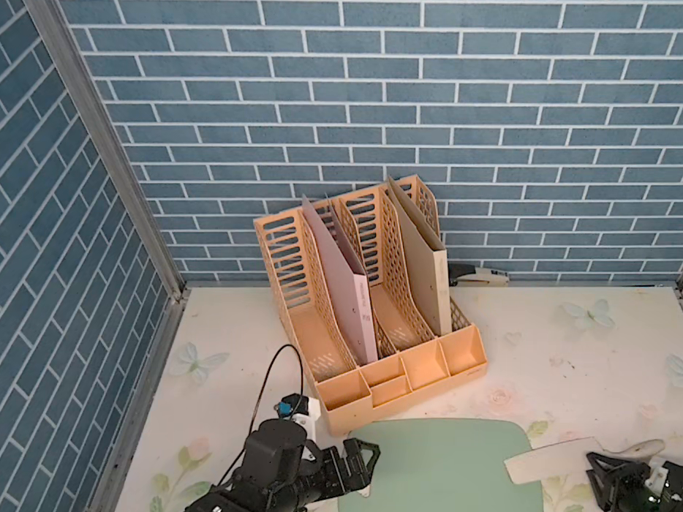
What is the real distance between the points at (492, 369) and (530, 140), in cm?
44.3
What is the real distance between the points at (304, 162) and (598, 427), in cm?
75.2
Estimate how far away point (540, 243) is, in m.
1.189
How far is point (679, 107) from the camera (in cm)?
95.5
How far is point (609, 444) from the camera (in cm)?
97.8
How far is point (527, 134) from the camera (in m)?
0.986
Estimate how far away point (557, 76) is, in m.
0.901
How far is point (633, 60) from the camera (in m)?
0.891
